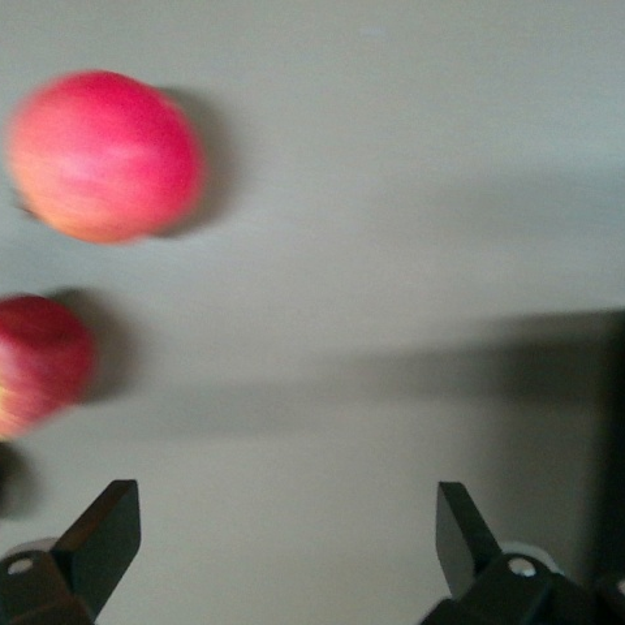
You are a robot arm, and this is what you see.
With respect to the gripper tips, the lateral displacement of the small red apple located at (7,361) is 13.2 centimeters left.
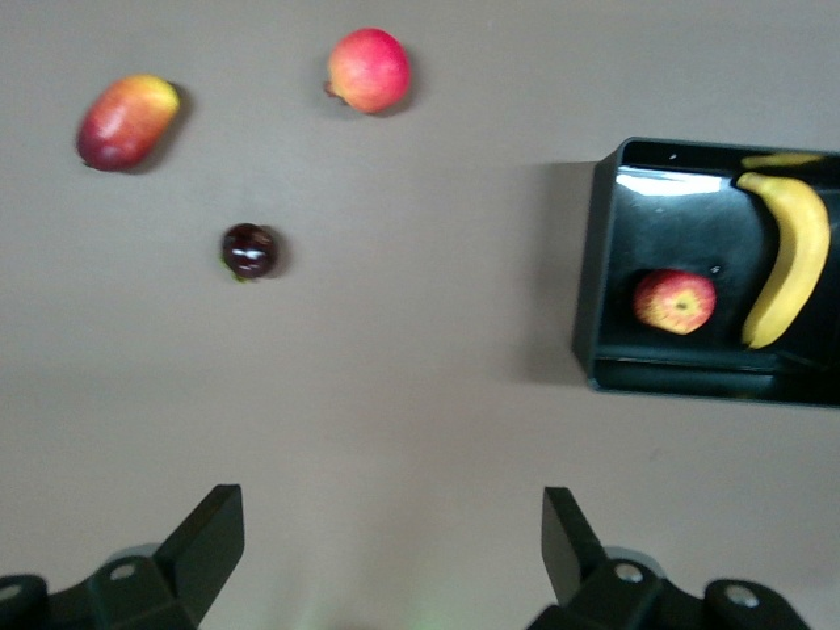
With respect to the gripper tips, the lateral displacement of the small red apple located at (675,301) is 26.4 centimeters right.
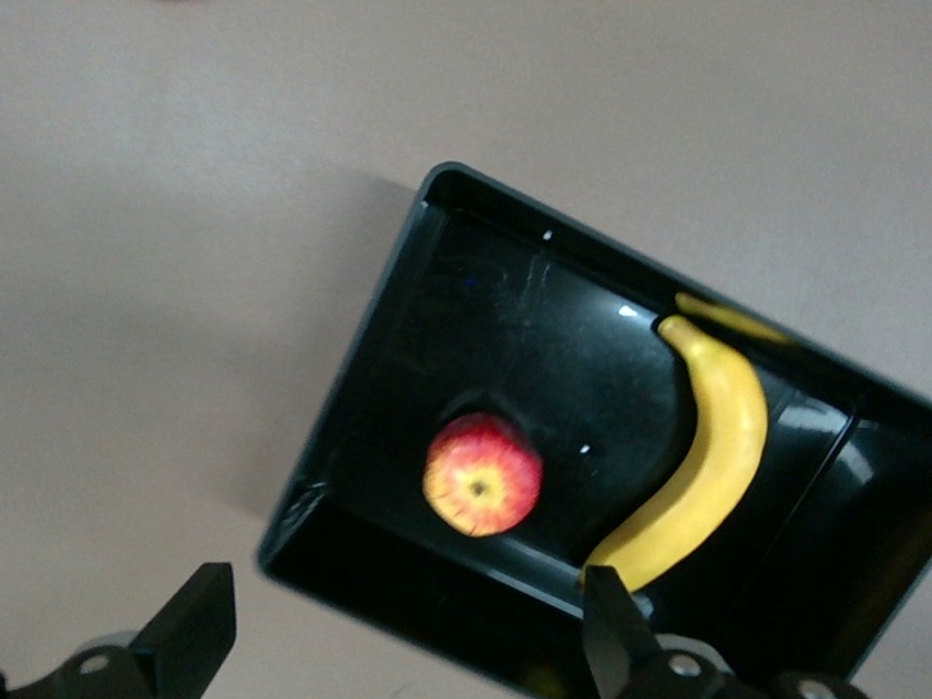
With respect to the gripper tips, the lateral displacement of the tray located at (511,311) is 5.2 centimeters right.
